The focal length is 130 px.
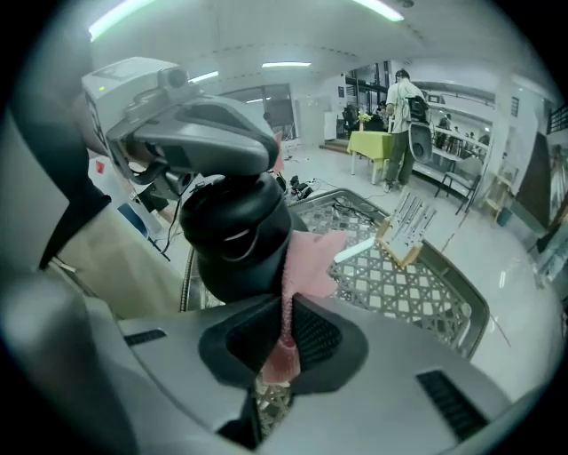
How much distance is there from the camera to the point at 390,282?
0.745ft

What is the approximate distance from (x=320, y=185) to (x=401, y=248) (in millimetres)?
1931

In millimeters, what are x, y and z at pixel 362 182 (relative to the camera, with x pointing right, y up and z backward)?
(1225, 729, -1938)

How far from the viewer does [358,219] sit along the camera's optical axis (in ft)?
1.243

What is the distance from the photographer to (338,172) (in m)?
2.359

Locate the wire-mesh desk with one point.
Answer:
(417, 297)

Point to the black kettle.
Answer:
(232,239)

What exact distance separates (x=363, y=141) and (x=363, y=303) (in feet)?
7.305

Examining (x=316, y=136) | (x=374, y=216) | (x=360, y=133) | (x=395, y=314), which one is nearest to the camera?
(x=395, y=314)

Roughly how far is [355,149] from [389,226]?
215.2cm

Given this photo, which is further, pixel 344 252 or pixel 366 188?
pixel 366 188

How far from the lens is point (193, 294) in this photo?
0.272m

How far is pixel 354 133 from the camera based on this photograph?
5.595ft

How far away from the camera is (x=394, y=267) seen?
0.248 meters

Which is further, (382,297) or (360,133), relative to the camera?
(360,133)

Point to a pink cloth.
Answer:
[313,263]

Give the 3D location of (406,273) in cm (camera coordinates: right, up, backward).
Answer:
(26.5, -10.0, -22.8)

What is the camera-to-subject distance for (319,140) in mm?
4421

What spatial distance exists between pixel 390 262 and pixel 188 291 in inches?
19.28

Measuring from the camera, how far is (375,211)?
14.67 inches
